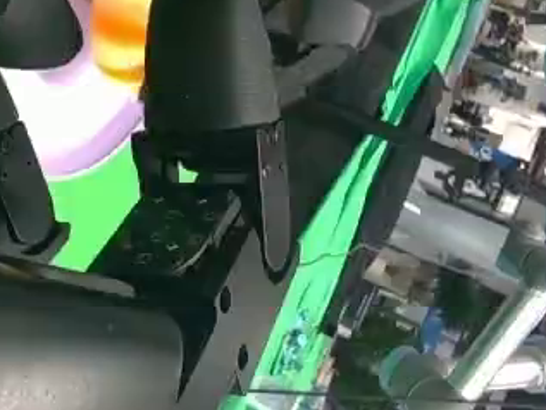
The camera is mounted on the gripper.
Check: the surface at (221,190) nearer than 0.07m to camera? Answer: No.
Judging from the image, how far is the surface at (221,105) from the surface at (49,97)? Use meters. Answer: 0.25m.
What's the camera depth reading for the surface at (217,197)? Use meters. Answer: 0.11m.
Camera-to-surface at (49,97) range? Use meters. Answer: 0.33m.
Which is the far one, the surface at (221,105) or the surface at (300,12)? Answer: The surface at (300,12).
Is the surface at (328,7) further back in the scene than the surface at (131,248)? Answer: Yes.
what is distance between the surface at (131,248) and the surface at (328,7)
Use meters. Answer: 0.17m.
